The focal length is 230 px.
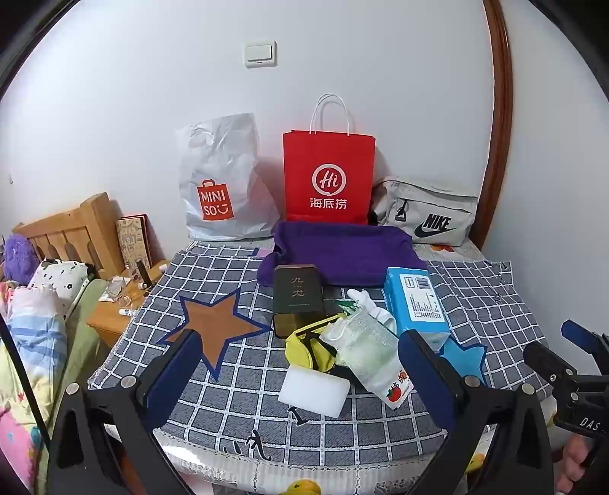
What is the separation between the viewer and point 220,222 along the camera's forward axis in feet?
1.810

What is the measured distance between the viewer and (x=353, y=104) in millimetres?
542

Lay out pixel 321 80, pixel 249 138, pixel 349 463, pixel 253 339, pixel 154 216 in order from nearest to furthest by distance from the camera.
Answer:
pixel 349 463 < pixel 253 339 < pixel 249 138 < pixel 321 80 < pixel 154 216

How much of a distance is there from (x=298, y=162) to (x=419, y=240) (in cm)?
40.3

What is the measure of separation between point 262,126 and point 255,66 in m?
0.198

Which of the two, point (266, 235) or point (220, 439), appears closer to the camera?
point (220, 439)

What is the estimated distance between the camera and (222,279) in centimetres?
49.0

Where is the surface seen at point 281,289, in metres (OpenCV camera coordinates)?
(-0.031, 0.040, 0.378)

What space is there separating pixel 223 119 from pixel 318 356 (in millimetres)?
484

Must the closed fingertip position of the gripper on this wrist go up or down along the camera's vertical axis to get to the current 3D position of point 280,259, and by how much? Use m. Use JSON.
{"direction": "up", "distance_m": 0.046}

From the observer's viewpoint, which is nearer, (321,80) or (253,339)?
(253,339)

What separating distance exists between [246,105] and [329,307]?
59.2 cm

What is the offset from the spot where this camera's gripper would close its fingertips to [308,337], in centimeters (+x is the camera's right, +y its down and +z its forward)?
(1.1, 6.6, 18.0)

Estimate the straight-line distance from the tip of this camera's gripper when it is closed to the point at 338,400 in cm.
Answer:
18.1

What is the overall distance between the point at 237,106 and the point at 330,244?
1.590 feet

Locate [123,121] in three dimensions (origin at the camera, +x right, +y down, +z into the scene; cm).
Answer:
(-63.1, -50.8, 53.0)

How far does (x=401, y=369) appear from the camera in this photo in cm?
29.3

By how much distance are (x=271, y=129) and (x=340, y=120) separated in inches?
7.86

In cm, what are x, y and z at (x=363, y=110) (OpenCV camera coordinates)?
(18.0, -44.3, 55.0)

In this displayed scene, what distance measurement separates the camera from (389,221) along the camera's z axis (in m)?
0.619

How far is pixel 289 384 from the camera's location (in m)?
0.260

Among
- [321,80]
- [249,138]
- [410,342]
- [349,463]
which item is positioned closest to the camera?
[410,342]

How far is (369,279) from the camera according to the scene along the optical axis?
455mm

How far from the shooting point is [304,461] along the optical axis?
0.679 ft

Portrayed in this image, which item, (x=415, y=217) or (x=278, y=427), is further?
(x=415, y=217)

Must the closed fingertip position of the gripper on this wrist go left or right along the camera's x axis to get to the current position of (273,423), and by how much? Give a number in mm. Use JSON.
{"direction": "left", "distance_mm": 34}

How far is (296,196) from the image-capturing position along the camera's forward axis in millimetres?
601
